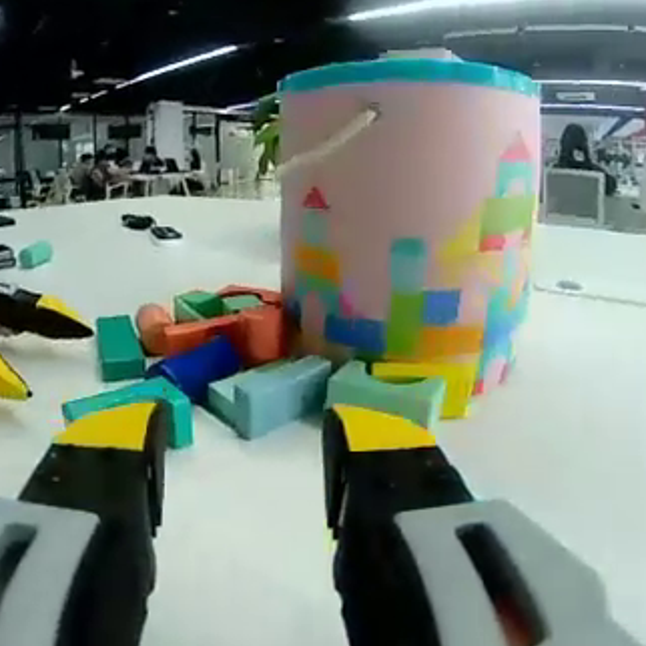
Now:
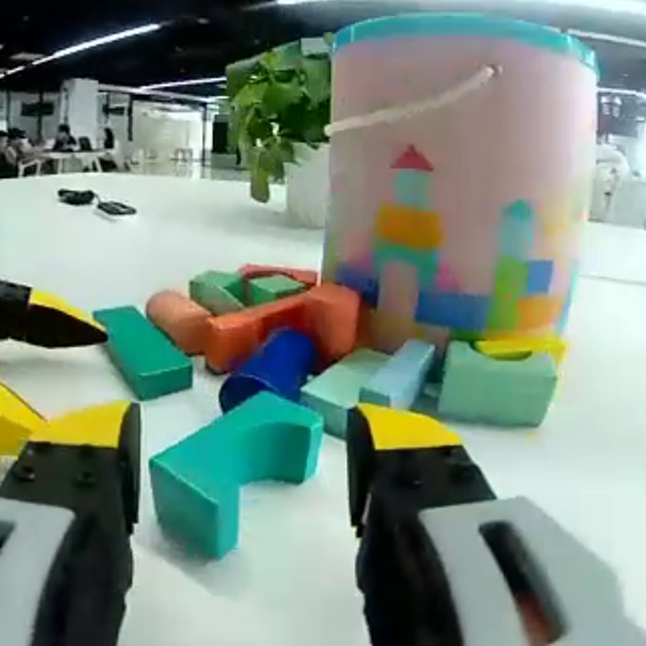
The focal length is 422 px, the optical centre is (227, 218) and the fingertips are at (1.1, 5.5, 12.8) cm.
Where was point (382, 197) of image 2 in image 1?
[297, 233]
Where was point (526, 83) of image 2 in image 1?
[413, 121]
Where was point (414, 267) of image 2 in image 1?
[321, 294]
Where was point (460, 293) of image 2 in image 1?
[361, 319]
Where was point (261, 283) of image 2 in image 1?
[229, 301]
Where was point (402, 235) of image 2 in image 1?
[311, 266]
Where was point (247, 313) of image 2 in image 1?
[197, 324]
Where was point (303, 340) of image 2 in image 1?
[227, 347]
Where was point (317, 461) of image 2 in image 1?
[192, 434]
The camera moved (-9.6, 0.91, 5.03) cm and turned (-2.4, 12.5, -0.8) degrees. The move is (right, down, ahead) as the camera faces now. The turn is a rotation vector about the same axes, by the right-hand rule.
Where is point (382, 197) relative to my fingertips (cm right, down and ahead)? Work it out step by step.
In image 1: (297, 233)
Lens distortion: small
With the camera's turn undone = (297, 233) rotated by (2.4, -12.5, 0.8) degrees = (204, 215)
Shift in x = 204 - 382 = -178 px
Pixels from centre = 204 - 227 = -23 px
Depth = (focal length * move right - pixels from centre * move ahead) / shift = (422 * (-9.6) - (-23) * 5.03) / (-178) = (-4051.2 - (-115.69)) / (-178) = -3935.51 / (-178) = 22.1 cm
Right of the camera ~ 8.5 cm
Down from the camera ~ -1.1 cm
From the fingertips = (right, down, depth) - fingertips = (8.5, -1.1, 22.1) - (1.1, 5.5, 12.8) = (7.4, -6.6, 9.3) cm
Between the fingers? no
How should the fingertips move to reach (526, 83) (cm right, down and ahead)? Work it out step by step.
In image 1: (413, 121)
Lens distortion: too large to triangulate
Depth by eye ~ 16.2 cm
Right of the camera ~ 14.8 cm
Down from the camera ~ -6.7 cm
From the fingertips = (right, down, depth) - fingertips = (14.8, -6.7, 16.2) - (1.1, 5.5, 12.8) = (13.7, -12.2, 3.4) cm
Between the fingers? no
